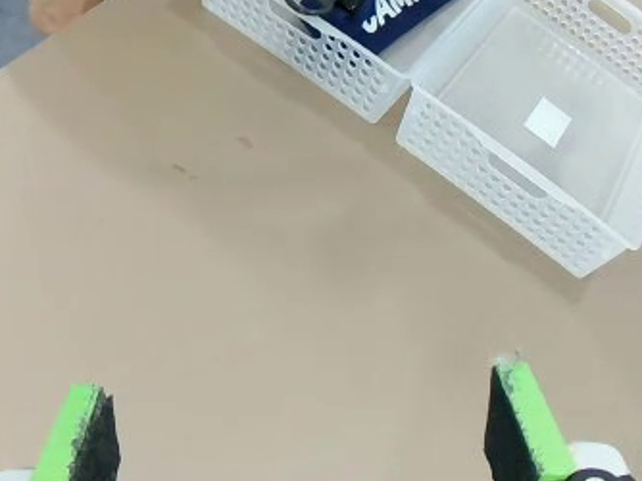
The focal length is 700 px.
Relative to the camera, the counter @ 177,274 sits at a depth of 0.462 meters.
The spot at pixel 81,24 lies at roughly 0.544 meters from the camera.
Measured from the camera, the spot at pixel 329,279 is 0.489 meters away.
